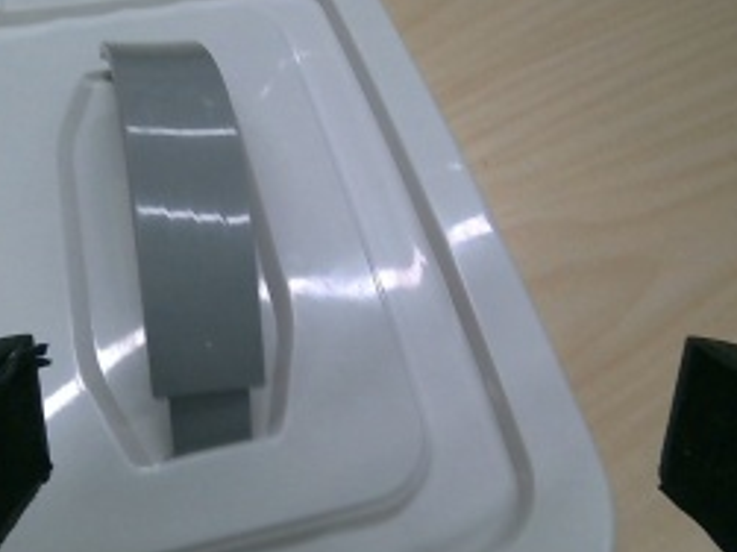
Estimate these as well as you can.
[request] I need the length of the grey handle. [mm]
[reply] ~94 millimeters
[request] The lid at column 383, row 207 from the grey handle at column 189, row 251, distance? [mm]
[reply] ~68 millimeters
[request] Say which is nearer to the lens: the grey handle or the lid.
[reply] The grey handle
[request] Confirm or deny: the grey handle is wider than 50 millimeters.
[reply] No
